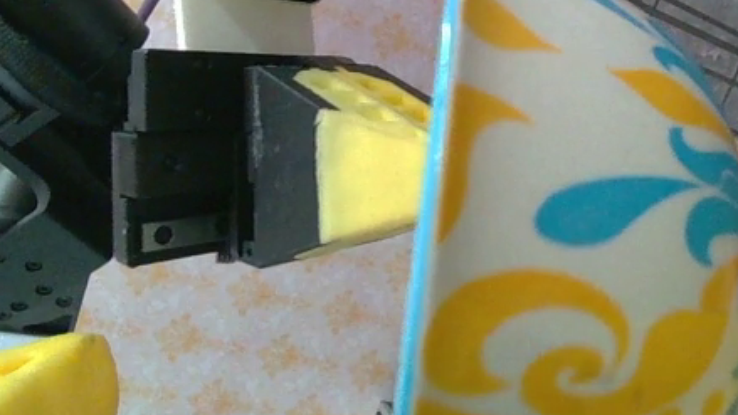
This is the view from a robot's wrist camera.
end effector tip to the patterned bowl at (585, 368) distance = 3 centimeters
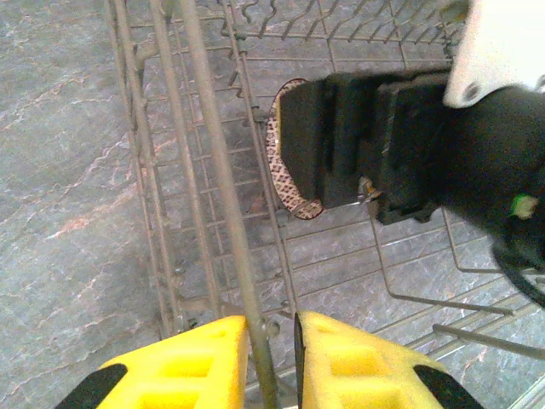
end effector tip to the dish rack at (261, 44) distance = 36 centimeters
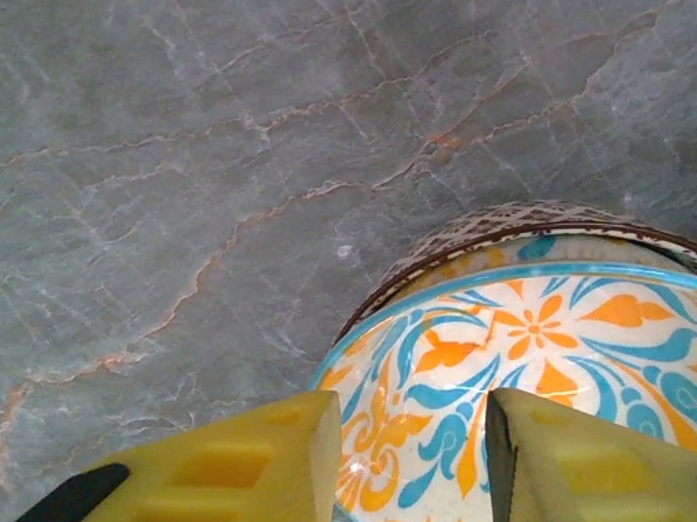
end effector tip to the patterned bowl at (673, 355) distance = 10 centimeters
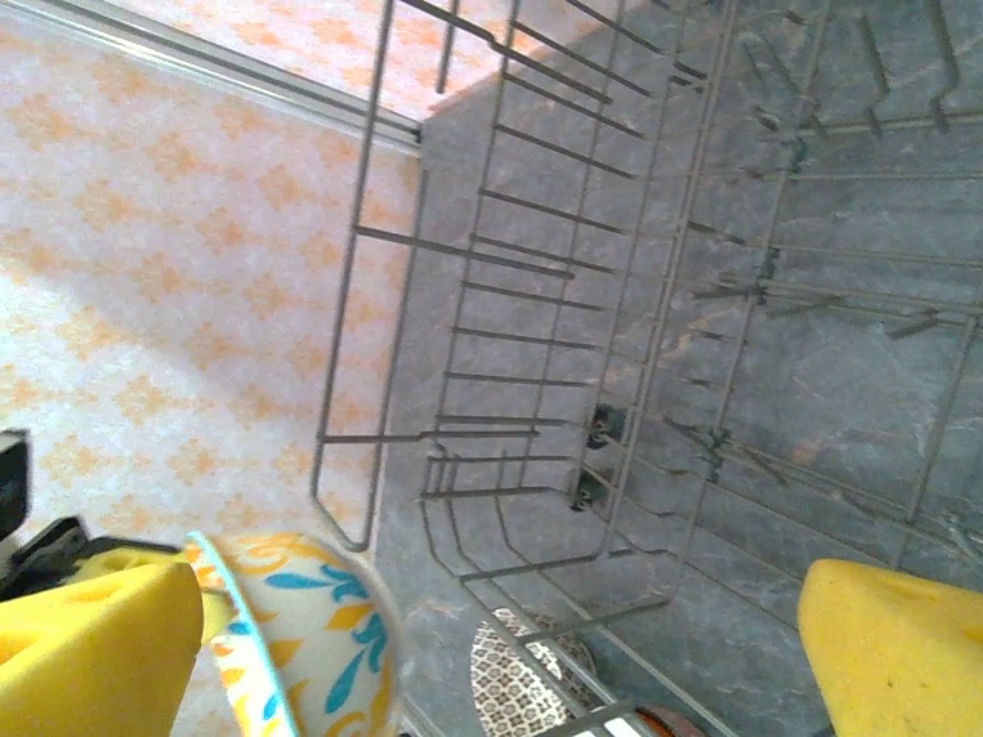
end effector tip to the dish rack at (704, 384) distance = 35 centimeters
